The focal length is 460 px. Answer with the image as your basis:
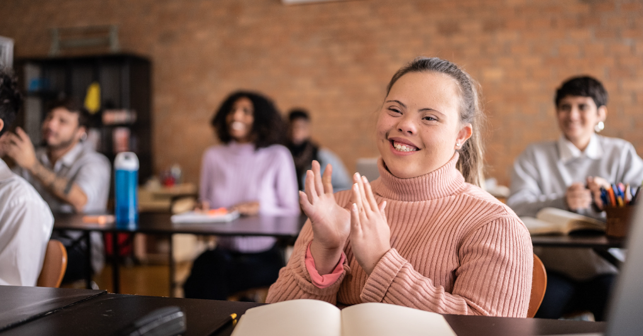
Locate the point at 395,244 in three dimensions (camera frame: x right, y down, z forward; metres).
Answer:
(0.17, 0.18, 1.07)

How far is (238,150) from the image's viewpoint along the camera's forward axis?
273cm

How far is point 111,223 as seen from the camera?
2178mm

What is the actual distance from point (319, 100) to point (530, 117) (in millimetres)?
2102

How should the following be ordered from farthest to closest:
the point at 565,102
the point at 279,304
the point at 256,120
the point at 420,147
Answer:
1. the point at 256,120
2. the point at 565,102
3. the point at 420,147
4. the point at 279,304

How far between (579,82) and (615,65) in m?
2.50

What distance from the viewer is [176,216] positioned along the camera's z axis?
7.35 feet

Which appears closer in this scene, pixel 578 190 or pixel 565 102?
pixel 578 190

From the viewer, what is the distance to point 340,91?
490 centimetres

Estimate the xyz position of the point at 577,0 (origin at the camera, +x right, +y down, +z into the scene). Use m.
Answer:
(2.36, -1.55, 4.29)

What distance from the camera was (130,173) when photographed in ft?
7.11

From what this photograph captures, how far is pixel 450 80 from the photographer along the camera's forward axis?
1106mm

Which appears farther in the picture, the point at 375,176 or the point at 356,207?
the point at 375,176

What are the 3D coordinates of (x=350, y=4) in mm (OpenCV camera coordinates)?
(301, -1704, 4828)

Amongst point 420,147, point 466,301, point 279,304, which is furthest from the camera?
point 420,147

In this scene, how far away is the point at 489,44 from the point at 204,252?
3490mm

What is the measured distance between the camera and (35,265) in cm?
127

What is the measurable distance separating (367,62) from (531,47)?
1.57 m

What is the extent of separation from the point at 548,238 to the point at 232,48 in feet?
14.0

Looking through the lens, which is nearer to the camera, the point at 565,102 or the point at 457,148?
the point at 457,148

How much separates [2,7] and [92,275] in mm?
5208

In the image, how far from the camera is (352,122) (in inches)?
193

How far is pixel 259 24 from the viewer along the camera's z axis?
510 cm
